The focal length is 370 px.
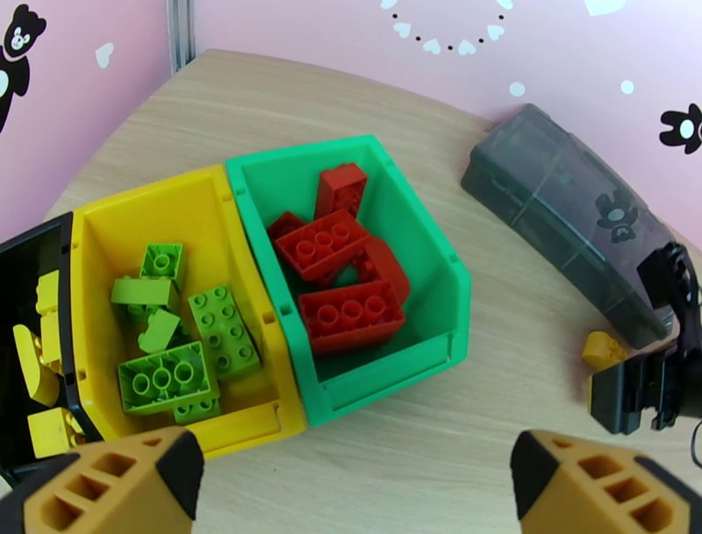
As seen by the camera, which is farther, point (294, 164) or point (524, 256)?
point (524, 256)

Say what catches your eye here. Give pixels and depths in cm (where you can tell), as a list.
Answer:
- green bin (440,263): 23.9 cm
- dark tray (26,303)
- black bin (25,255)
- yellow bin (175,202): 23.6 cm

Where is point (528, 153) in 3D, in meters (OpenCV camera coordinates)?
(0.190, -0.130, 0.352)

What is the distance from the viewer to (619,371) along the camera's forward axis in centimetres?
21.4

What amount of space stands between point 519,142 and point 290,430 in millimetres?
361

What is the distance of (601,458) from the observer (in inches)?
2.58

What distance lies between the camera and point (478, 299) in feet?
1.035

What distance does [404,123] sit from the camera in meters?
0.431

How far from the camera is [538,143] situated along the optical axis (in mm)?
369

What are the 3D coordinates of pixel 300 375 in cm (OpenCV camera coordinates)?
(-2.9, 5.5, 19.2)

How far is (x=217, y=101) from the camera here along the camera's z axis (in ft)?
1.311

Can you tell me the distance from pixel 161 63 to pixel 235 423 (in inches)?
21.56

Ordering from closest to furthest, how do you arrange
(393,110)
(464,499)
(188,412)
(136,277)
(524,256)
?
(188,412) < (464,499) < (136,277) < (524,256) < (393,110)

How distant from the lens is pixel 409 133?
42.2 cm

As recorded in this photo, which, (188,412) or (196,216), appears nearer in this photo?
(188,412)

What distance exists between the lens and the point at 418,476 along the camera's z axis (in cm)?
22.9

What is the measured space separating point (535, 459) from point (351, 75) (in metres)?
0.522

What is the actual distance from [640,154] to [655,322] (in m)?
0.310
